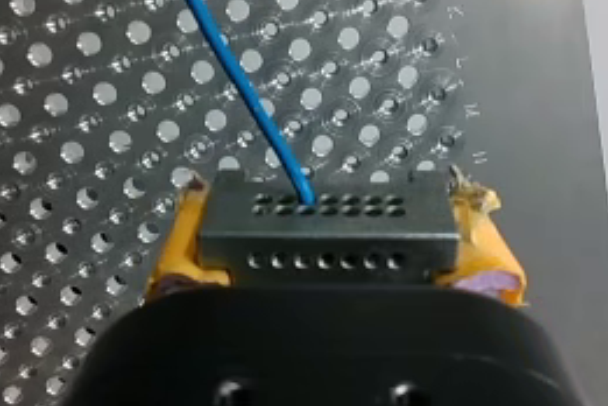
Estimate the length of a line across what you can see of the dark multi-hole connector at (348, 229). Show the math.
Real size ≈ 4.2 cm
Endpoints: (199, 229), (455, 229)
Size in the image = 455 − 199 = 256 px
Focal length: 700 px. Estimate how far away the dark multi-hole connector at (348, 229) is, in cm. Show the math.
Distance = focal length × real size / size in the image = 700 × 4.2 / 256 = 11.5 cm
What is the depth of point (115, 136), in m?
0.28
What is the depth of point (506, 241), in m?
0.30
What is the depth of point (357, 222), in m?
0.12
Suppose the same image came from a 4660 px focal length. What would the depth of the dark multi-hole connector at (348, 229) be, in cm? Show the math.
Distance = focal length × real size / size in the image = 4660 × 4.2 / 256 = 76.5 cm
